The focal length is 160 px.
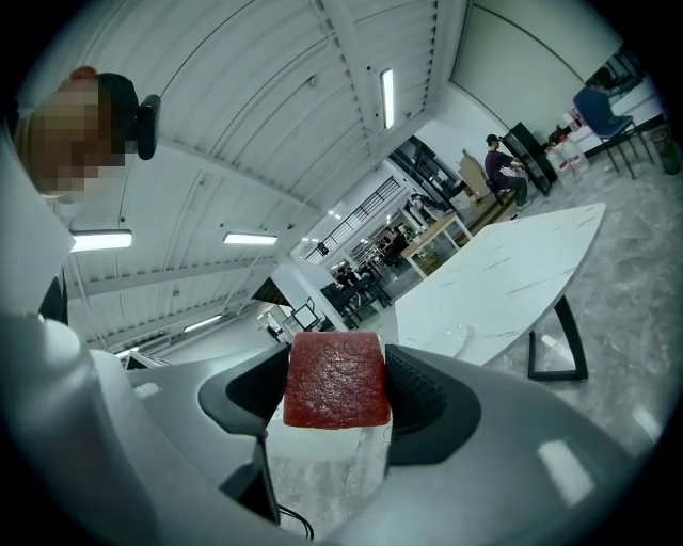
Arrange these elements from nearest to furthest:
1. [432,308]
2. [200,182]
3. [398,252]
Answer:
[432,308]
[200,182]
[398,252]

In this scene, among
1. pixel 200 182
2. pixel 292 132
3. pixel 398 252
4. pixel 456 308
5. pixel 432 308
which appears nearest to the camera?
pixel 456 308

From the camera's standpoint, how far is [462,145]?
2.86 metres

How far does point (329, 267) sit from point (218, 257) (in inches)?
129.21

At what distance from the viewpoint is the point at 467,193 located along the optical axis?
3.80m

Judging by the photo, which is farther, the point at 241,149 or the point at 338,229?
the point at 338,229

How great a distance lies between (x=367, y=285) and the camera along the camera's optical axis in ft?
12.43

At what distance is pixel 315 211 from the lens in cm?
390.4

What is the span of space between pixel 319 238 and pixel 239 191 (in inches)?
136.73

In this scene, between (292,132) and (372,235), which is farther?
(372,235)

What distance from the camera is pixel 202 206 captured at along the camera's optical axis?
5.626 feet

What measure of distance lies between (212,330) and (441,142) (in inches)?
352.73

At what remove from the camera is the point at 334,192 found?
12.643 ft

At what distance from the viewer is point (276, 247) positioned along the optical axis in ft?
14.42

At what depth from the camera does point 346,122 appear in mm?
2129

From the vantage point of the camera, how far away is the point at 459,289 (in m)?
0.52

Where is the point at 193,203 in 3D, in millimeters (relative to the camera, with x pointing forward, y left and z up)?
(1568, 1843, 834)

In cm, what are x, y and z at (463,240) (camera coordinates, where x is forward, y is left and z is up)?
(274.1, -250.9, 56.1)

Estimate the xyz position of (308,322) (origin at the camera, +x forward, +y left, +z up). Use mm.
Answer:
(3684, 695, -1284)

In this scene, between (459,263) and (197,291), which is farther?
(197,291)

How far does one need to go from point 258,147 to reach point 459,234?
4.05 metres

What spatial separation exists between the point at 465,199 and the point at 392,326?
14.538 ft

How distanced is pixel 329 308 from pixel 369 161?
4016 millimetres
